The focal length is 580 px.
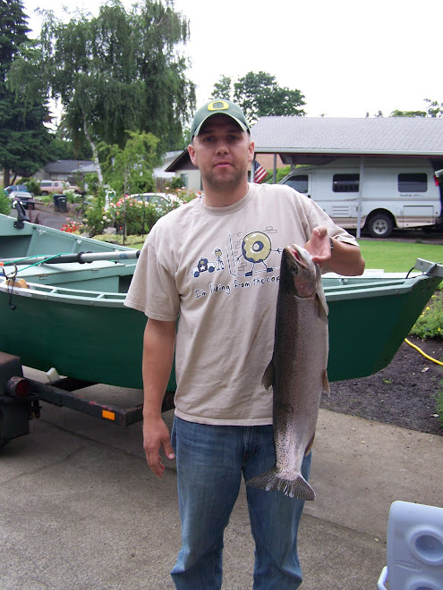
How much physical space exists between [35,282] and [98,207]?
12333 mm

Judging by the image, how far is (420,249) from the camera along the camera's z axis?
46.9ft

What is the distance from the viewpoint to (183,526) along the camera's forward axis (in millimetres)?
2064

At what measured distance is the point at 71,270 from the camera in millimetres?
5094

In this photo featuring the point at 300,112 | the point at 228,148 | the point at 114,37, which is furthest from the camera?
the point at 300,112

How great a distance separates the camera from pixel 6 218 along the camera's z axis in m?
6.95

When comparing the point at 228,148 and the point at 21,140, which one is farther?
the point at 21,140

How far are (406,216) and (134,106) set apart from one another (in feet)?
61.8

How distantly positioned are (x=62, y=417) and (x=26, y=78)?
31.4 metres

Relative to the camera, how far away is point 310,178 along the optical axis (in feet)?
62.5

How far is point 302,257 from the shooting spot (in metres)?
1.65

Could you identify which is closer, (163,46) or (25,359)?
(25,359)

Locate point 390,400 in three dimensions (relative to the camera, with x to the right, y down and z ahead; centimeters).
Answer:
(155, 97, 529)

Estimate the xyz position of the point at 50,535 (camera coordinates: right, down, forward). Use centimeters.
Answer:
(-99, 139, 332)

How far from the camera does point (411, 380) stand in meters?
5.68

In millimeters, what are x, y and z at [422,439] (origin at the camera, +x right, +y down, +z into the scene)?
(1579, 1133, 4512)

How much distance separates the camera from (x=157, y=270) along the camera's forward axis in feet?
6.84

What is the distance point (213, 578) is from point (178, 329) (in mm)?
927

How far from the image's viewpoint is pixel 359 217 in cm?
1839

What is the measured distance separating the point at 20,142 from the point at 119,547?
55997mm

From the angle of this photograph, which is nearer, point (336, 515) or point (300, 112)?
point (336, 515)

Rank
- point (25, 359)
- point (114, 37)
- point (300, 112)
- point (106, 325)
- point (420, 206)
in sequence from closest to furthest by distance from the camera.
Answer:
point (106, 325), point (25, 359), point (420, 206), point (114, 37), point (300, 112)

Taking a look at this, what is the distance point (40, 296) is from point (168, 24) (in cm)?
3177
